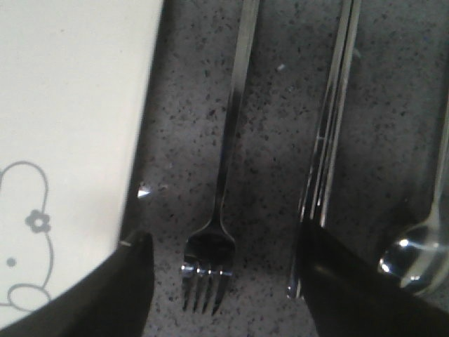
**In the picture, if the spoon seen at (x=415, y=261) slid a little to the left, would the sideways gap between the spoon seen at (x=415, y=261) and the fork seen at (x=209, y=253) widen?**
no

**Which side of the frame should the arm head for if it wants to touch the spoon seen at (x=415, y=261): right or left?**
right

